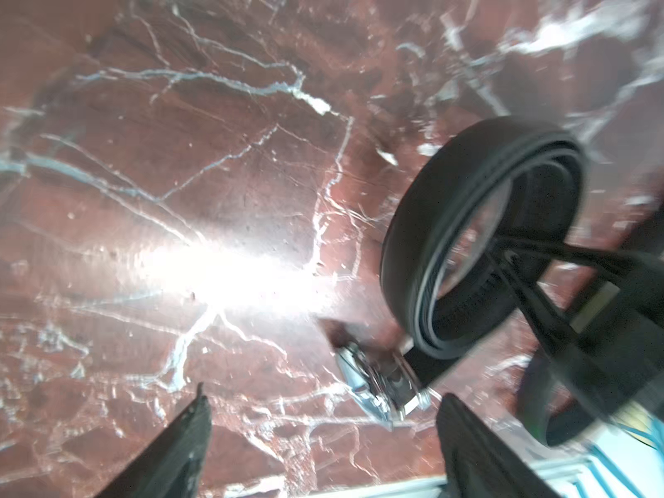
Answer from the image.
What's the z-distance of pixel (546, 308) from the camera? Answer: about 0.174 m
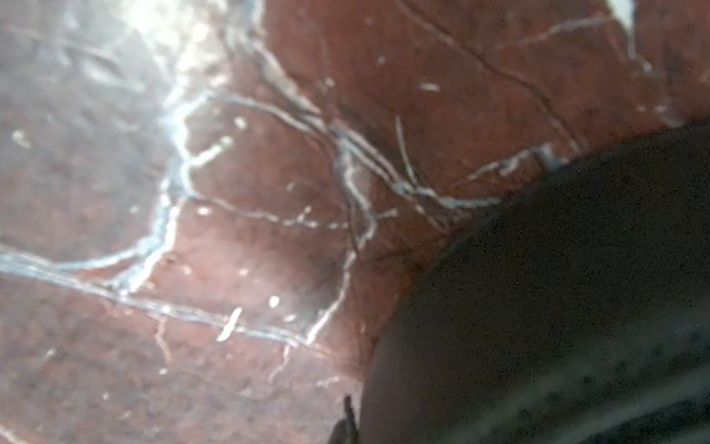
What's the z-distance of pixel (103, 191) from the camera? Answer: about 0.080 m
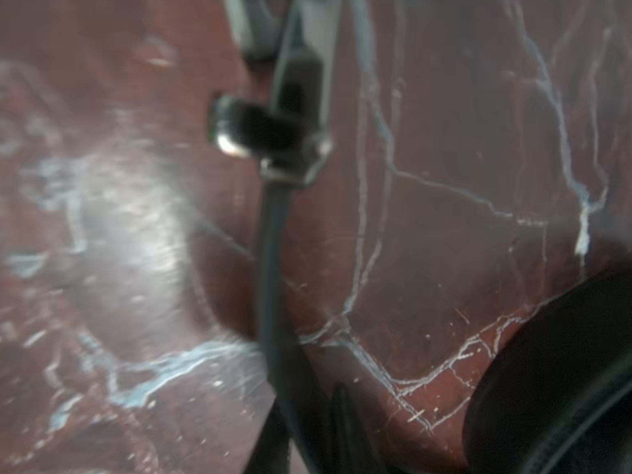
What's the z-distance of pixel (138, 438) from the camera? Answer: about 0.100 m
